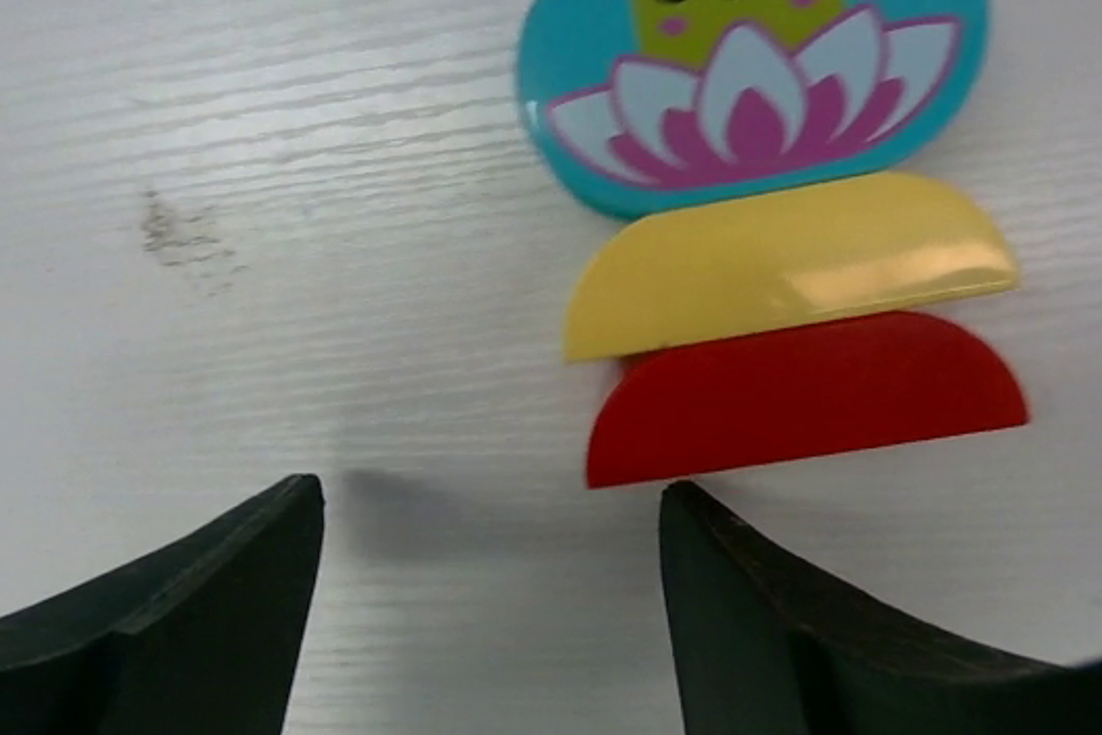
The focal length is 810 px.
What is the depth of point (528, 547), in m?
0.154
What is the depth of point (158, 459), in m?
0.160
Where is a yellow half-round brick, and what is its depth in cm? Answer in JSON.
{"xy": [876, 243], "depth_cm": 10.8}
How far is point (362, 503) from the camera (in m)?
0.157
